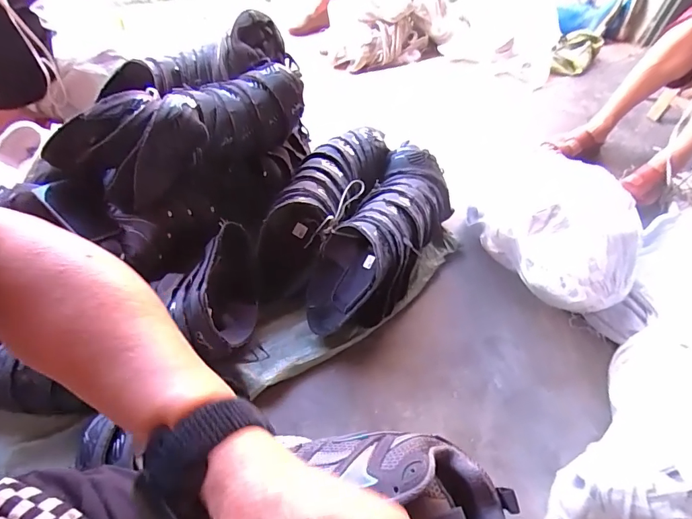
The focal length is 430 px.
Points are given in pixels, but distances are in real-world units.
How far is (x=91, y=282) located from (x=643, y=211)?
1486mm

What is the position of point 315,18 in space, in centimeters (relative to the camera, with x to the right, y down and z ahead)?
(-13.9, -107.8, 193.9)

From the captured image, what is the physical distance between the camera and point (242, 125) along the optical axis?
0.89m

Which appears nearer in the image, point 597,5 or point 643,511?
point 643,511

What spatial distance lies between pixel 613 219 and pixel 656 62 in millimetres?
607

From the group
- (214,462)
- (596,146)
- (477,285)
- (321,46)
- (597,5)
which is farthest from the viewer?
(597,5)

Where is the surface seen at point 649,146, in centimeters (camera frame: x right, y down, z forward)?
(109.0, -40.6, 162.1)

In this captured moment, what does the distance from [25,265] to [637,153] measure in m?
1.82

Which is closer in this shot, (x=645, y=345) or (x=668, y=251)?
(x=645, y=345)

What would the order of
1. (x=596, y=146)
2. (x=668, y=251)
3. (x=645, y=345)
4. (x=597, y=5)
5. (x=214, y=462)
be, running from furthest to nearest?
(x=597, y=5) → (x=596, y=146) → (x=668, y=251) → (x=645, y=345) → (x=214, y=462)

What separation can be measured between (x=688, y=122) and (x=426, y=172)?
80.9 centimetres

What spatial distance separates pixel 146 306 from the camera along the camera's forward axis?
242mm

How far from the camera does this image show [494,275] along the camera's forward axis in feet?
3.43

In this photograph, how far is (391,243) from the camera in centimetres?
85.7

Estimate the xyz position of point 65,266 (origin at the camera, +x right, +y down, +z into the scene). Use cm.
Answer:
(-15.6, 0.4, 23.5)

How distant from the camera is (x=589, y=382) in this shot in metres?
0.89

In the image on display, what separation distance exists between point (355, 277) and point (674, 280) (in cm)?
80.9

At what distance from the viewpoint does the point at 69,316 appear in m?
0.23

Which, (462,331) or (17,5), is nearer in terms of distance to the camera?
(462,331)

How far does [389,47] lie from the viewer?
183.3cm

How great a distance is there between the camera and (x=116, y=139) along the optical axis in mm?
752

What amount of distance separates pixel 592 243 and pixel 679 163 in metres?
0.62

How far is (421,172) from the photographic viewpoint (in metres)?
1.02
